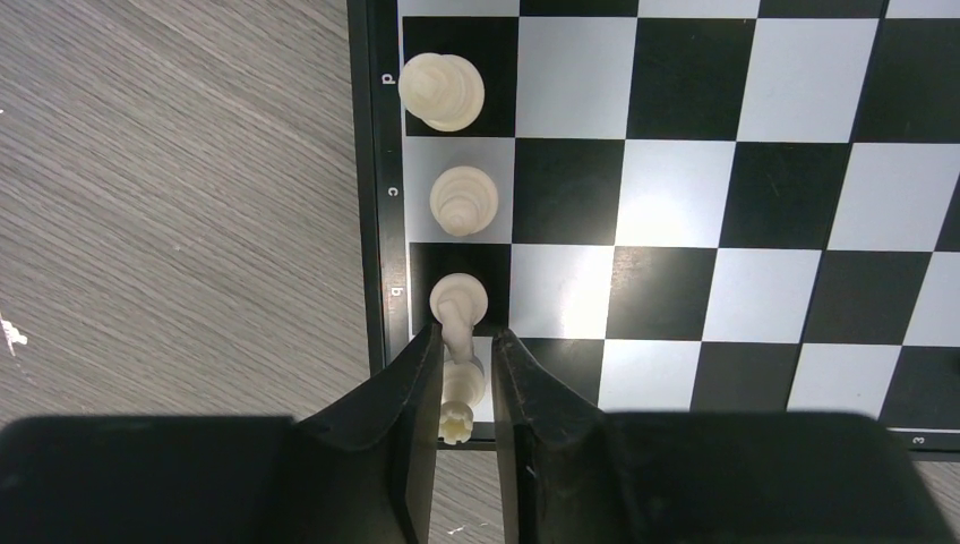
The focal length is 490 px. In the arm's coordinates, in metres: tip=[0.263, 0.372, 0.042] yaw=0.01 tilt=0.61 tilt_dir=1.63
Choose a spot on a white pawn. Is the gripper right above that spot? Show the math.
White pawn: pixel (464, 201)
Spot straight below the gripper: (464, 337)
Offset right in the image ≈ 0.000 m
Offset up in the image ≈ 0.041 m
Image right, in the arm's axes = (cos(yaw), sin(yaw)) = (cos(0.01), sin(0.01)) = (1.000, 0.010)
Image up, in the arm's axes = (-sin(yaw), cos(yaw)) = (-0.010, 1.000)
Move = offset right × image right + offset up × image up = 0.000 × (1.000, 0.010) + 0.041 × (-0.010, 1.000) = (0.000, 0.041) m
Target = tip + move = (0.263, 0.372) + (0.000, 0.041) = (0.263, 0.413) m
Distance to move = √(0.000² + 0.041²) = 0.041 m
Lined up (within 0.02 m)? 0.041 ≥ 0.02, so no
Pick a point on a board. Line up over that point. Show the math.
Board: pixel (711, 141)
Spot straight below the gripper: (464, 337)
Offset right in the image ≈ 0.071 m
Offset up in the image ≈ 0.058 m
Image right, in the arm's axes = (cos(yaw), sin(yaw)) = (cos(0.01), sin(0.01)) = (1.000, 0.010)
Image up, in the arm's axes = (-sin(yaw), cos(yaw)) = (-0.010, 1.000)
Move = offset right × image right + offset up × image up = 0.071 × (1.000, 0.010) + 0.058 × (-0.010, 1.000) = (0.070, 0.059) m
Target = tip + move = (0.263, 0.372) + (0.070, 0.059) = (0.333, 0.431) m
Distance to move = √(0.070² + 0.059²) = 0.092 m
Already lined up (within 0.02 m)? 0.092 ≥ 0.02, so no
